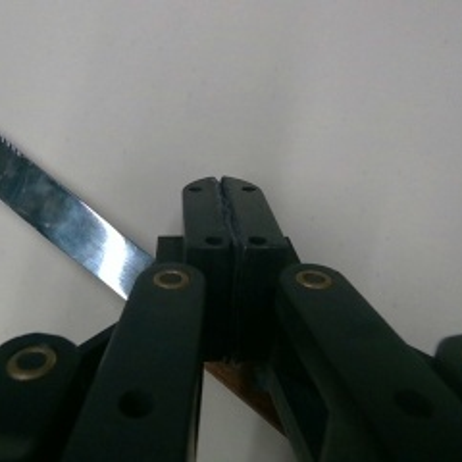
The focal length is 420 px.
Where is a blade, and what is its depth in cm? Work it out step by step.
Location: (12, 178)
Edges: (6, 203), (35, 166)
Span in pixels = √((35 − 6)² + (203 − 166)²) = 47 px
Real span ≈ 1.4 cm
Distance = focal length × real span ÷ span in pixels = 420 × 1.4 ÷ 47 = 12.5 cm
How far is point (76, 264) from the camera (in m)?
0.118
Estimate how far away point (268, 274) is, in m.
0.081
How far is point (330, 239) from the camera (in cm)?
10.6
